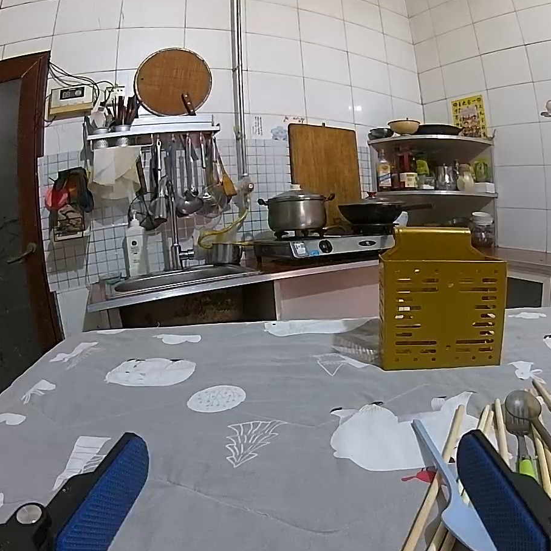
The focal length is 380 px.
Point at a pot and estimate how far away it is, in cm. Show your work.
Pixel: (297, 211)
Opposite edges: (267, 211), (325, 206)
Span in the image = sqrt((325 - 267)**2 + (211 - 206)**2) = 58 px
Physical span ~ 23.9 cm
Depth = focal length * physical span / span in the image = 380 * 23.9 / 58 = 156.6 cm
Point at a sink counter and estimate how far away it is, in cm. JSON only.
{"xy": [179, 284], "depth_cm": 110.0}
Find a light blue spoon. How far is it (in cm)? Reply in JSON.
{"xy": [452, 505], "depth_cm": 19.7}
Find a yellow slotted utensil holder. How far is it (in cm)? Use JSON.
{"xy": [443, 314], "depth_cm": 41.1}
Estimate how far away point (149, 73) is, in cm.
130.1
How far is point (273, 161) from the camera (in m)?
1.732
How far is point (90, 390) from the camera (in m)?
0.396
